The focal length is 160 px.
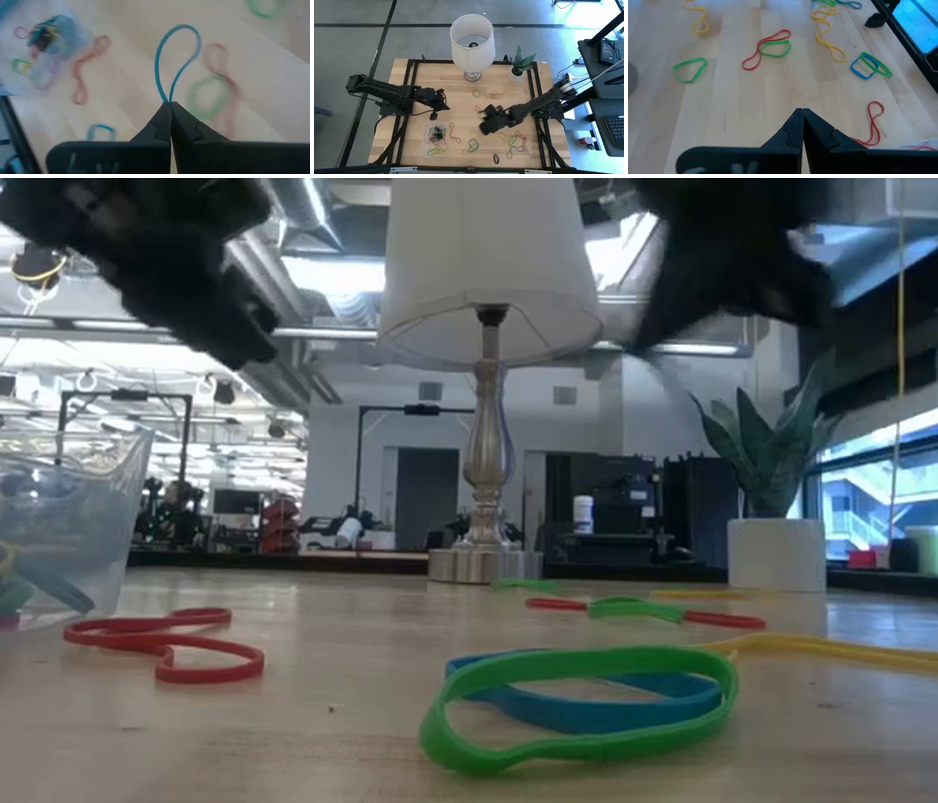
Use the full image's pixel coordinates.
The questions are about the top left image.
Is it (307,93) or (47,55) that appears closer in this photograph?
(307,93)

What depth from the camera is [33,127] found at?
0.302 meters

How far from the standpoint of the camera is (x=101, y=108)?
0.270 metres

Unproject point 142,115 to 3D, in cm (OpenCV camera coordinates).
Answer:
(-1.7, 4.5, 24.8)

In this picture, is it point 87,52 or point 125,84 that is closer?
point 125,84

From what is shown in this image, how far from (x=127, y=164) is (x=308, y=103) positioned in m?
0.253

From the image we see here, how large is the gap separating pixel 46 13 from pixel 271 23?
449 mm

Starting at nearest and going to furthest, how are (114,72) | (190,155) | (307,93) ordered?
(190,155)
(307,93)
(114,72)

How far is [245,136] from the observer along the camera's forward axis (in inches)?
8.00

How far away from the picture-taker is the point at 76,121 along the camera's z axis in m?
0.278

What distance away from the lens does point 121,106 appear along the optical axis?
0.261m

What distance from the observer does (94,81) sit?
0.286 meters

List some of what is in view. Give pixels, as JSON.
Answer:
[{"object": "blue rubber band", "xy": [177, 57]}]

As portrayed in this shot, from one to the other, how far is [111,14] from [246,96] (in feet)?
0.919

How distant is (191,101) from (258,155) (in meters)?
0.201

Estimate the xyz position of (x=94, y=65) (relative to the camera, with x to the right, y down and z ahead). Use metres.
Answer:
(-0.110, -0.039, 0.294)

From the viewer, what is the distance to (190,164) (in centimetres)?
6.5

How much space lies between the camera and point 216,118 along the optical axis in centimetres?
21.7
